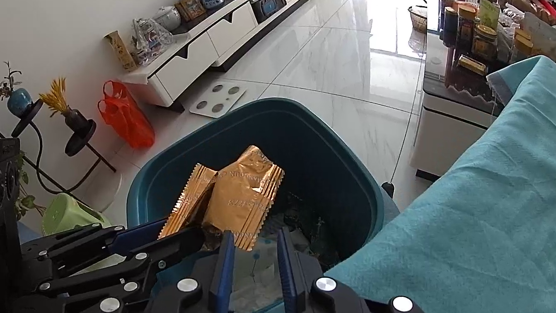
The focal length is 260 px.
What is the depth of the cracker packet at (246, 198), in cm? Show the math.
Actual size ≈ 3.5 cm
Edge pixels: (214, 186), (270, 207)
Apparent size = √((270 − 214)² + (207 − 186)²) = 60 px
Distance = focal length × actual size / apparent size = 260 × 3.5 / 60 = 15.2 cm
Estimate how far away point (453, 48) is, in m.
0.603
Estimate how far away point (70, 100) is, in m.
1.184
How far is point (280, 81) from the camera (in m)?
1.384
